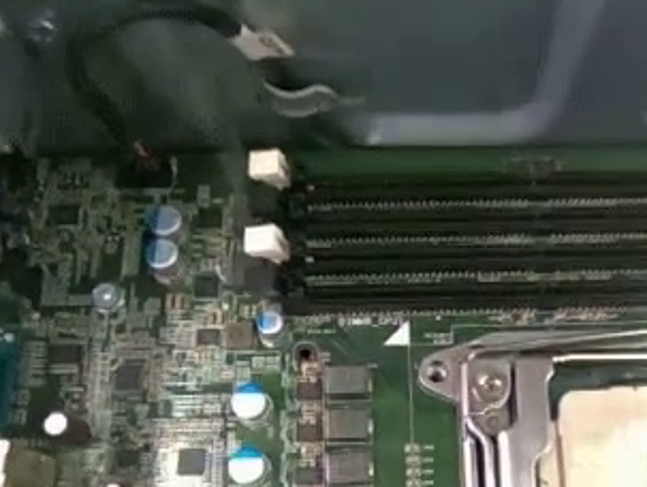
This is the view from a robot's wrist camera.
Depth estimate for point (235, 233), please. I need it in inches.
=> 8.9 in from the camera.
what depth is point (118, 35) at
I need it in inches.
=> It's roughly 7.6 in from the lens.
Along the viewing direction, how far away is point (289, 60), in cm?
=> Point (289, 60) sits about 20.4 cm away.
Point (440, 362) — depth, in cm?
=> I'd say 20.7 cm.
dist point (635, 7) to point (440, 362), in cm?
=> Straight line: 9.3 cm.
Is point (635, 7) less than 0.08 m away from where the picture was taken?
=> no
